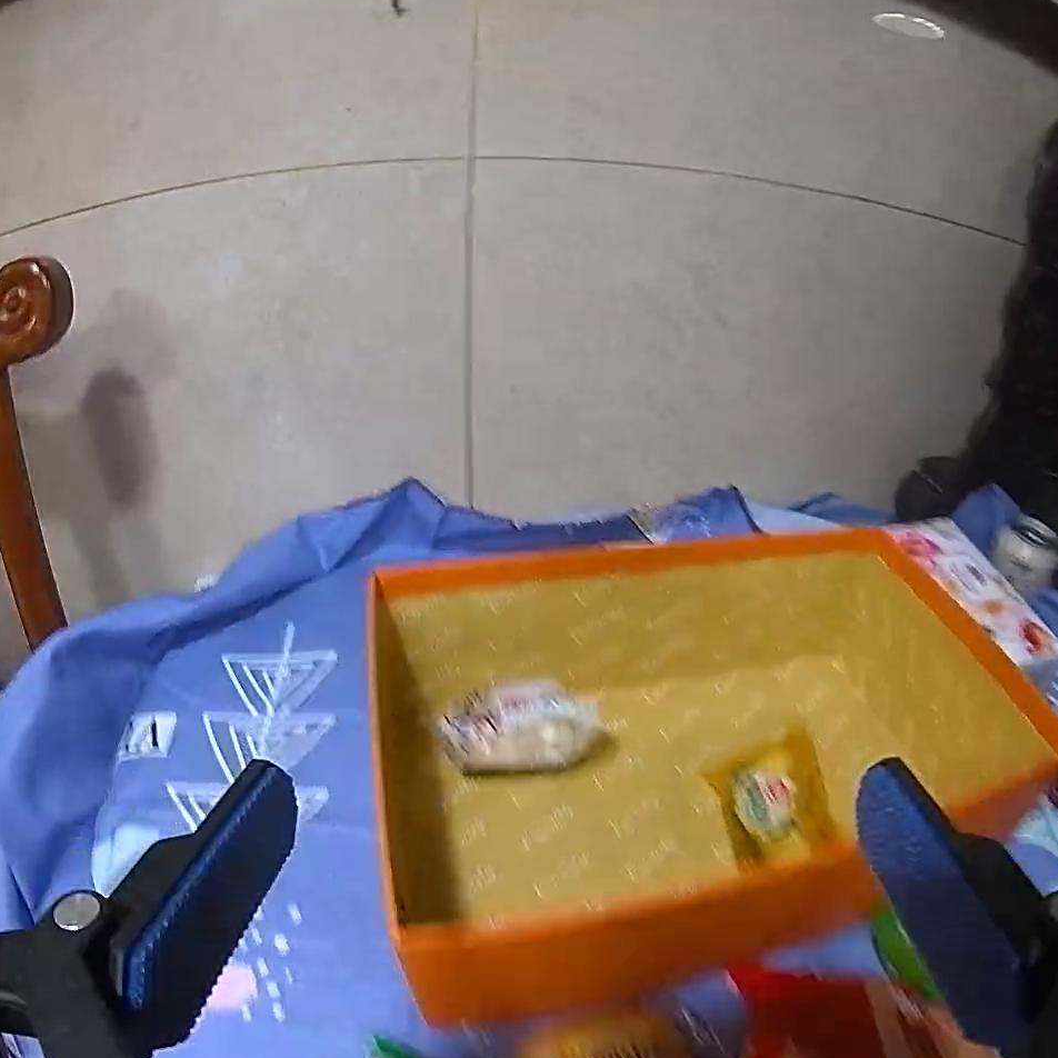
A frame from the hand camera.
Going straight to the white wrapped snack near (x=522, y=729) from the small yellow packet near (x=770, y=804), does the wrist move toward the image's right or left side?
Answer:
left
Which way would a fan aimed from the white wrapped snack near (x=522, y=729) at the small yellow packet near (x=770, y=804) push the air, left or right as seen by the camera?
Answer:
right
